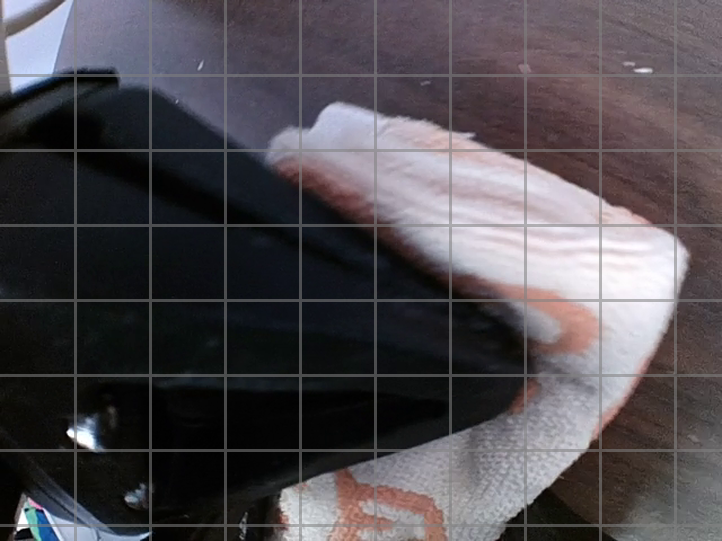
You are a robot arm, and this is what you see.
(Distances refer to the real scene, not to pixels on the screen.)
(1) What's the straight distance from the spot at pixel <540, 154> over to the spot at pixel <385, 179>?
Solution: 3.9 cm.
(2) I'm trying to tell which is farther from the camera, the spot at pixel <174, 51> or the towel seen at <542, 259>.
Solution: The spot at pixel <174, 51>.
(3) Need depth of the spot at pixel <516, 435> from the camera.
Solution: 7.0 cm.
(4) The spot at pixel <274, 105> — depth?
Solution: 11.9 cm.
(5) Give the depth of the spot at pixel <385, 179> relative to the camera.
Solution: 6.9 cm.
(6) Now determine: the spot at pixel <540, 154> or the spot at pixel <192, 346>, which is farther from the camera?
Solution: The spot at pixel <540, 154>.
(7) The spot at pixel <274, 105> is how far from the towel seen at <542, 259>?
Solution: 10.0 cm.
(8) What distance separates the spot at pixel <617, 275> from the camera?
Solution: 6.1 cm.
